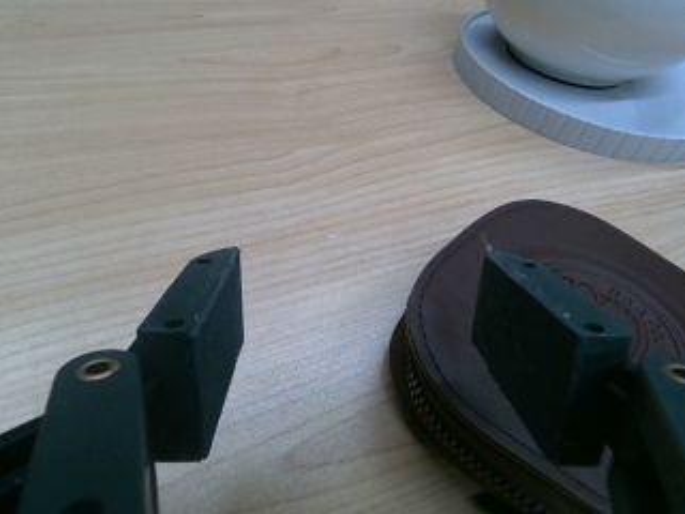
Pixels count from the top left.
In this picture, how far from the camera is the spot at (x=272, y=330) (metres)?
0.15 metres

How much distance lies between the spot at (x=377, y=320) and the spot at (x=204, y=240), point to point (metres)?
0.07 metres

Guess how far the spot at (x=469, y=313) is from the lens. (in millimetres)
136 millimetres

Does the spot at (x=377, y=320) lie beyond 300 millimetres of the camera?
no

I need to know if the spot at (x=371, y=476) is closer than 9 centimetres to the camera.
no

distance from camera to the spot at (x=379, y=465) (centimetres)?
13 centimetres

